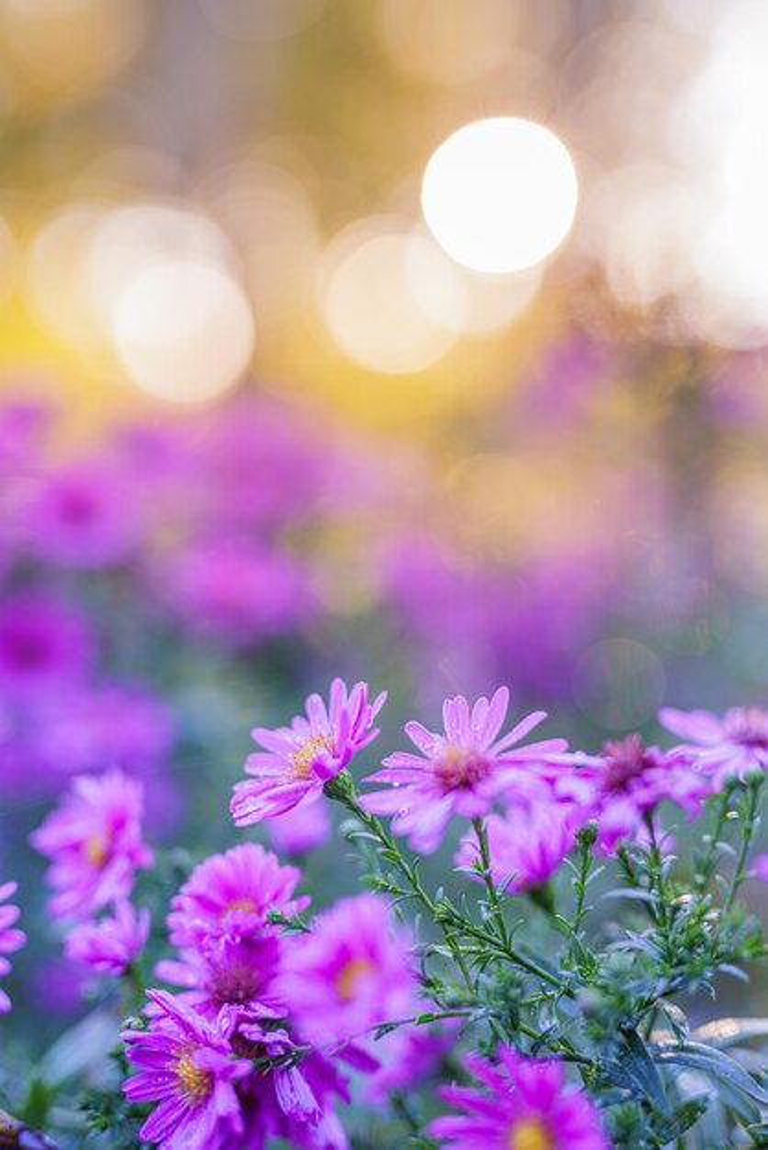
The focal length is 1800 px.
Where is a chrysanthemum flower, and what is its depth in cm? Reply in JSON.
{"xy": [458, 768], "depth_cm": 31.0}
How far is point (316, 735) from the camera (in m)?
0.327
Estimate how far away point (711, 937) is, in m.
0.322
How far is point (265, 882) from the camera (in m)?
0.333
